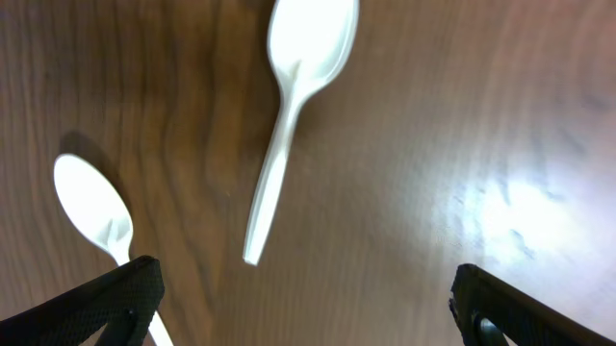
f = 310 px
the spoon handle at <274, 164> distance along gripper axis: 8.7 cm
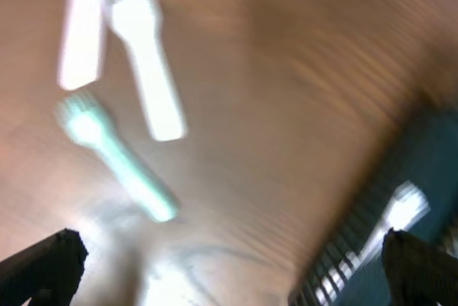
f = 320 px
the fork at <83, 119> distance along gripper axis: 21.7 cm
